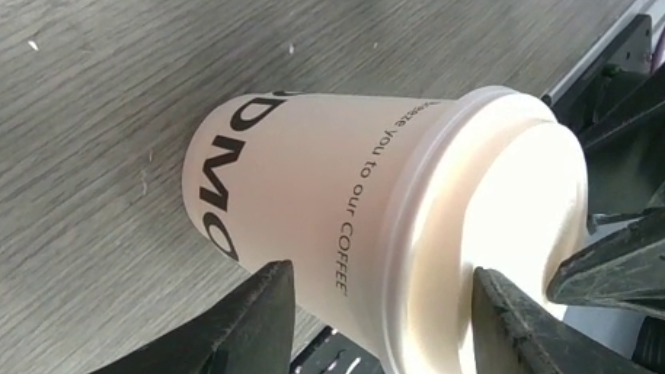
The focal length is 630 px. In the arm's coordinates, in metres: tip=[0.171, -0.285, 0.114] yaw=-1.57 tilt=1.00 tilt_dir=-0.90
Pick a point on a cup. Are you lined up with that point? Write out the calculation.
Cup: pixel (392, 189)
Spot straight below the gripper: (379, 275)
Offset right in the picture: about 0.005 m
Offset up in the picture: about 0.020 m
Picture right, in the arm's axes = (cos(yaw), sin(yaw)) = (cos(-1.57), sin(-1.57)) = (0.001, -1.000)
Picture up, in the arm's axes = (-sin(yaw), cos(yaw)) = (1.000, 0.001)
Move = offset right * picture right + offset up * picture up = 0.005 * (0.001, -1.000) + 0.020 * (1.000, 0.001) = (0.020, -0.005) m
Goal = tip + move = (0.171, -0.285) + (0.020, -0.005) = (0.191, -0.290) m
Distance to move = sqrt(0.020^2 + (-0.005)^2) = 0.021 m
Lined up (within 0.02 m)? 0.021 >= 0.02, so no
